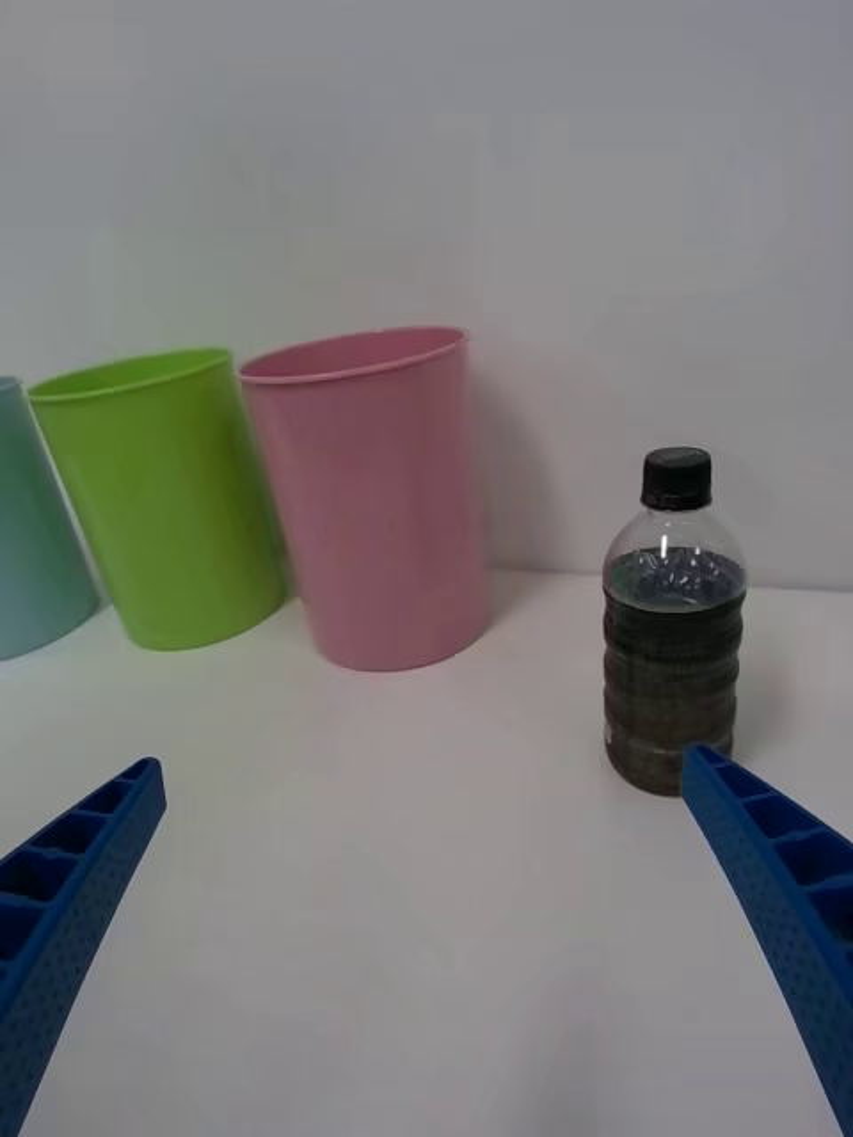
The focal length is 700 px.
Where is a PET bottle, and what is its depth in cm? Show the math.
Location: (672, 649)
Endpoints: (603, 621), (741, 621)
Span in pixels = 741 - 603 = 138 px
Real span: about 6.6 cm
Distance from the camera = focal length * real span / span in pixels = 700 * 6.6 / 138 = 33.5 cm
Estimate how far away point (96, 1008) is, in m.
0.32
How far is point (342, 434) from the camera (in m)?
0.44
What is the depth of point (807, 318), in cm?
46.0
